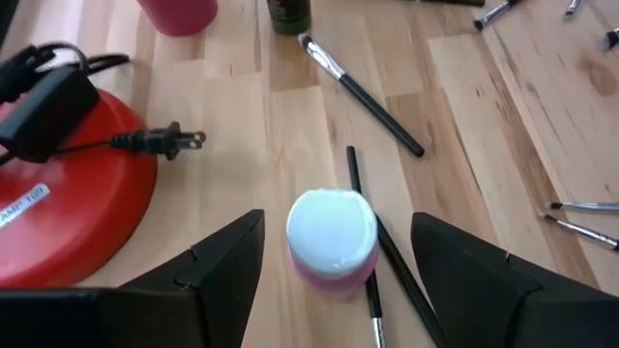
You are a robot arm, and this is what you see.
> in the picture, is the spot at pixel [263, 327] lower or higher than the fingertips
The spot at pixel [263, 327] is lower in the picture.
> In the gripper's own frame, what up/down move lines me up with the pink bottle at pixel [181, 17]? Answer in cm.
Move the gripper 9.0 cm up.
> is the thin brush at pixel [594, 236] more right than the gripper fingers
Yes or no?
yes
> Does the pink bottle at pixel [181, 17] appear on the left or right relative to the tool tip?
Left!
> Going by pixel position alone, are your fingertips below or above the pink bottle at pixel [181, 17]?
The fingertips appear below the pink bottle at pixel [181, 17] in the picture.
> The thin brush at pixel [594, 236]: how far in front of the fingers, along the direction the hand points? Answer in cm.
Looks like 5.9 cm.
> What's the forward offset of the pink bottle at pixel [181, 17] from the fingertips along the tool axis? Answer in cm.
Approx. 18.4 cm.
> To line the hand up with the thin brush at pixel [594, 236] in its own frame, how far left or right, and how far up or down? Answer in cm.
Go 15.1 cm right and 3.7 cm down.
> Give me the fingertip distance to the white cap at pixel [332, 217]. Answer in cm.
1.6 cm, roughly.
